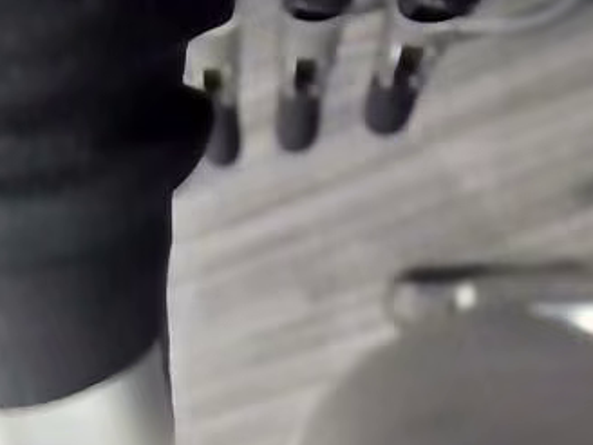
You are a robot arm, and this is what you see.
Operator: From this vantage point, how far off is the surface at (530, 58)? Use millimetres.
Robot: Maybe 553 millimetres.
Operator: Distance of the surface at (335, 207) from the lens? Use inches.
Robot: It's about 22.5 inches away.
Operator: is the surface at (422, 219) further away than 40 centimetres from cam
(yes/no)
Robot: Yes.
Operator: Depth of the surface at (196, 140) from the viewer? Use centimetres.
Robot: About 6.6 centimetres.
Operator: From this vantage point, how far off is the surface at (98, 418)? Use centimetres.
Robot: 7.1 centimetres or so.
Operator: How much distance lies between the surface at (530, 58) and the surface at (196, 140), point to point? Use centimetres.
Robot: Straight line: 56.5 centimetres.
